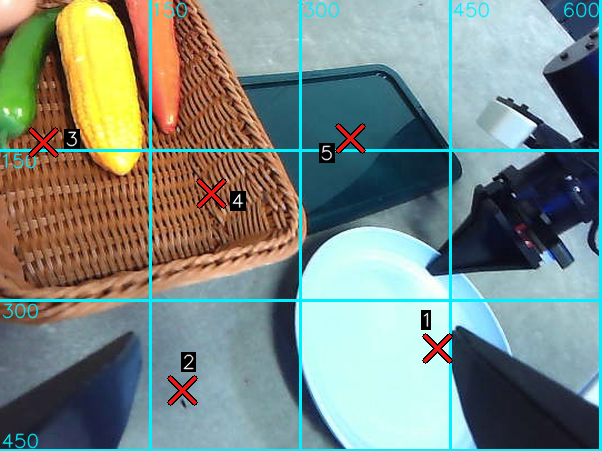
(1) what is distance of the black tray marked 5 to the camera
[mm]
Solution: 498mm
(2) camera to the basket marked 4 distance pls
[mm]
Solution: 372mm
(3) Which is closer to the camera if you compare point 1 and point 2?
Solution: point 2
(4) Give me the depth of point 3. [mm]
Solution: 344mm
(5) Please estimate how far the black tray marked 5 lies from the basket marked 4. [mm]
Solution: 182mm
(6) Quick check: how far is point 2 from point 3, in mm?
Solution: 191mm
